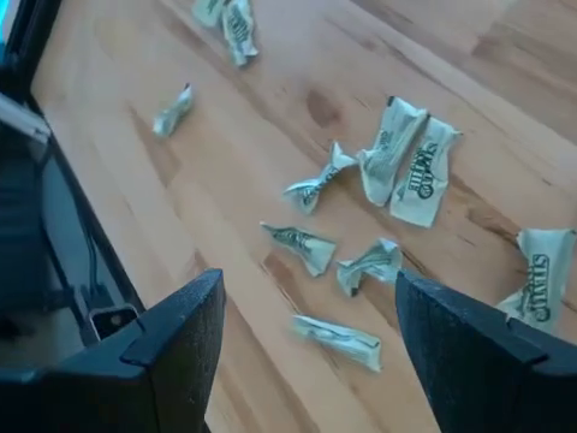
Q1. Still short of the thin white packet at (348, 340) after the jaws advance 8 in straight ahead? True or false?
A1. false

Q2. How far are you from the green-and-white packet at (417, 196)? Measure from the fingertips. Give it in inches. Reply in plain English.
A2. It measures 5 in.

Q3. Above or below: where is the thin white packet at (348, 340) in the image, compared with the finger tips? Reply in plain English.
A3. The thin white packet at (348, 340) appears below the finger tips in the image.

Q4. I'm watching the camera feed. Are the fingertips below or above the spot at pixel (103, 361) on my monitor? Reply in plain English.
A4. The fingertips appear above the spot at pixel (103, 361) in the photo.

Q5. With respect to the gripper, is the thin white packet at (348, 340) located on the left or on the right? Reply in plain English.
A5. Hmm, right.

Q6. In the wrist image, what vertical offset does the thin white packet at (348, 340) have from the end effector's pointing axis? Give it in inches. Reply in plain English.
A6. The thin white packet at (348, 340) is 4 in down.

